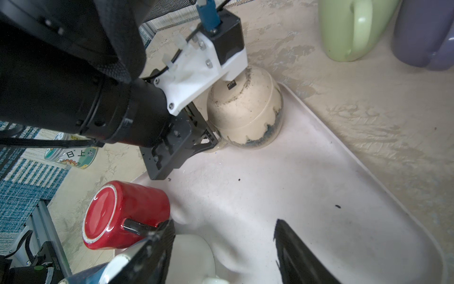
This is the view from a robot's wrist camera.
how much do i slide the jaws over and up or down so they're lined up on the purple mug at [413, 40]
No need to be exact.
right 21 centimeters and up 10 centimeters
How far to the left or right of where the gripper is pointing is the handle at [360, 12]? No need to be exact.
right 13 centimeters
What's the along-axis gap between the gripper tips and the light green ceramic mug at [347, 42]? No need to be exact.
about 17 centimeters
Horizontal and vertical move so the jaws point at the light green ceramic mug at [347, 42]? No need to be exact.
right 16 centimeters and up 10 centimeters
In the gripper's frame of reference, is the handle at [360, 12] up or down from the jaws' axis, and how much? No need to be exact.
up 12 centimeters
How far must the jaws travel forward to reach the level of the purple mug at [413, 40]? No need to be exact.
about 13 centimeters
Distance the end effector must still advance to come level with the handle at [360, 12]? No need to be exact.
about 12 centimeters
